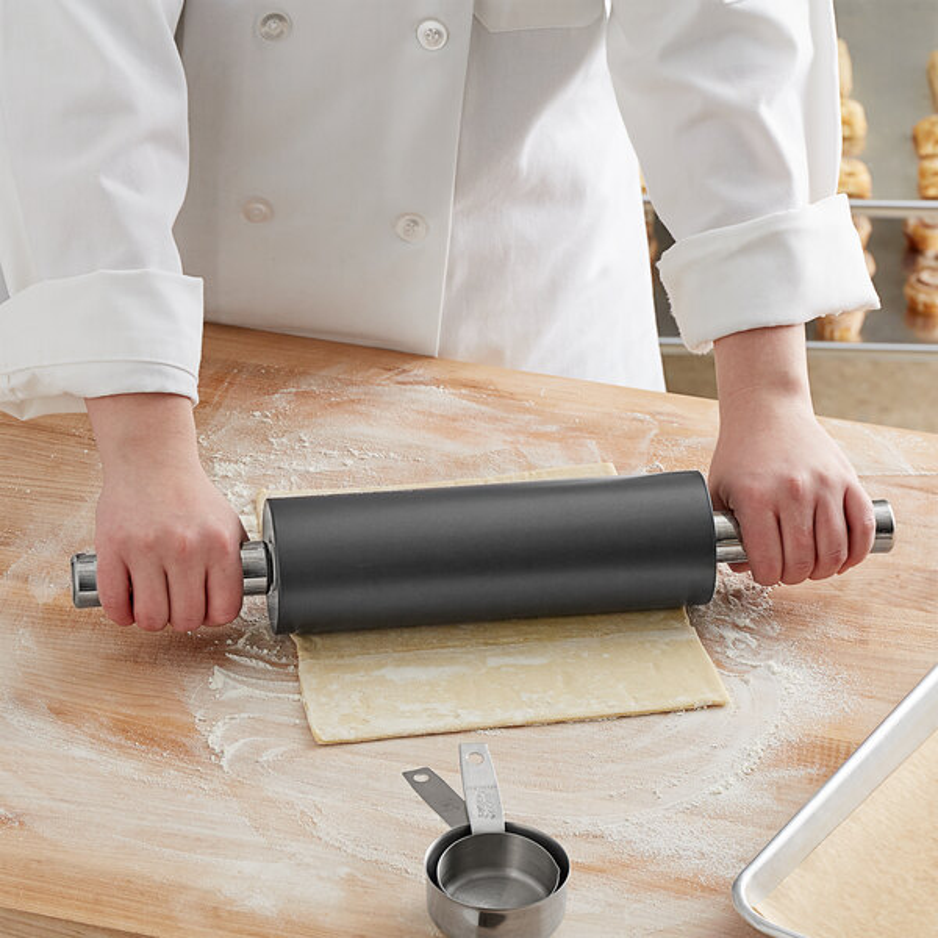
In this image, the depth of the rolling pin end cap at (85, 580) is roughly 43.5 in.
From the look of it, the rolling pin is 43.8 in from the camera.
The estimated depth of the dough at (502, 665) from the camera is 43.8 in.
The stainless steel measuring cup at (488, 860) lies at roughly 37.6 in from the camera.
